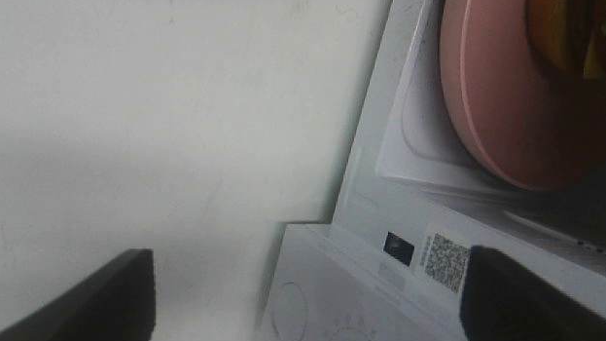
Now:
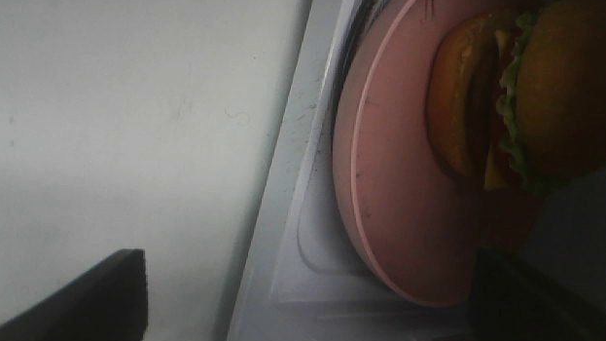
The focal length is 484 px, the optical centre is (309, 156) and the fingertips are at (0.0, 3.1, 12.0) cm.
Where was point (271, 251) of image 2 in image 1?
[378, 132]
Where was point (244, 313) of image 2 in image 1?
[353, 184]
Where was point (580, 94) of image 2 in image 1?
out of view
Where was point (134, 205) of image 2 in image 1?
[261, 87]
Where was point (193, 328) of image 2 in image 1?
[304, 205]
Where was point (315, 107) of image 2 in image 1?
out of view
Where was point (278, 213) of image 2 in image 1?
[385, 98]
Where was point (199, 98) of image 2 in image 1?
out of view
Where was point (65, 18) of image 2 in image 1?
out of view
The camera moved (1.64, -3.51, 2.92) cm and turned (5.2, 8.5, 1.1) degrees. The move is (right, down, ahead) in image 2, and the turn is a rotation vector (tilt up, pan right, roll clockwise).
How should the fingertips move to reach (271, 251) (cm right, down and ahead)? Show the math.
Match in image 1: (378, 132)
Lens distortion: small
With the camera's turn undone = (378, 132) rotated by (-5.2, -8.5, -1.1) degrees = (306, 175)
Parallax in y = 175 − 251 = -76 px
Pixels from centre = 175 − 156 = 19 px
Depth = (focal length × move down − pixels from centre × move ahead) ÷ parallax = (484 × (-3.51) − 19 × 2.92) ÷ (-76) = (-1698.84 − 55.48) ÷ (-76) = -1754.32 ÷ (-76) = 23.1 cm
Right of the camera = (x − centre x) × depth ÷ focal length = (271 − 309) × 23.1 ÷ 484 = -1.8 cm
Down from the camera = (y − centre y) × depth ÷ focal length = (251 − 156) × 23.1 ÷ 484 = 4.5 cm
From the fingertips = (right, down, depth) − fingertips = (-1.8, 4.5, 23.1) − (0.0, 3.1, 12.0) = (-1.8, 1.4, 11.1) cm
Between the fingers? no
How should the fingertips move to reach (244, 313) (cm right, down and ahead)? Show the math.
Match in image 1: (353, 184)
Lens distortion: small
With the camera's turn undone = (353, 184) rotated by (-5.2, -8.5, -1.1) degrees = (282, 228)
Parallax in y = 228 − 313 = -85 px
Pixels from centre = 228 − 156 = 72 px
Depth = (focal length × move down − pixels from centre × move ahead) ÷ parallax = (484 × (-3.51) − 72 × 2.92) ÷ (-85) = (-1698.84 − 210.24) ÷ (-85) = -1909.08 ÷ (-85) = 22.5 cm
Right of the camera = (x − centre x) × depth ÷ focal length = (244 − 309) × 22.5 ÷ 484 = -3.0 cm
Down from the camera = (y − centre y) × depth ÷ focal length = (313 − 156) × 22.5 ÷ 484 = 7.3 cm
From the fingertips = (right, down, depth) − fingertips = (-3.0, 7.3, 22.5) − (0.0, 3.1, 12.0) = (-3.0, 4.2, 10.5) cm
Between the fingers? no
